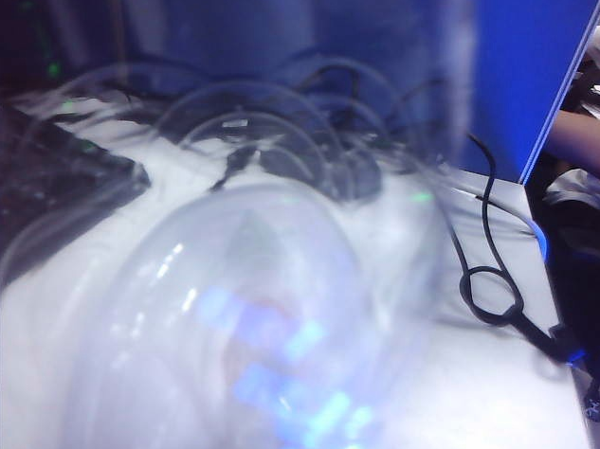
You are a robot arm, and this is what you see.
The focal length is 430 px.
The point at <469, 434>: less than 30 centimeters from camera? Yes
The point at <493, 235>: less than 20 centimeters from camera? No
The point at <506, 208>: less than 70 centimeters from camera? Yes
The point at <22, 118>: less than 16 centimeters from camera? No
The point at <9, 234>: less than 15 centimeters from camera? No
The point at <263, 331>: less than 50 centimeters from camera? Yes
